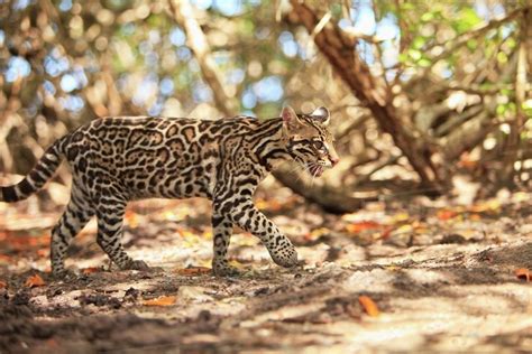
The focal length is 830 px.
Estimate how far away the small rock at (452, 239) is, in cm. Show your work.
Edges: (439, 241), (466, 240)
True size ≈ 29.7 cm
Size in pixels = √((466 − 439)² + (241 − 240)²) = 27 px
Distance from the camera = focal length × true size / size in pixels = 830 × 29.7 / 27 = 913.0 cm
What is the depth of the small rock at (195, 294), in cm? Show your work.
Edges: (177, 295), (213, 298)
True size ≈ 25.8 cm
Size in pixels = √((213 − 177)² + (298 − 295)²) = 36 px
Distance from the camera = focal length × true size / size in pixels = 830 × 25.8 / 36 = 594.8 cm
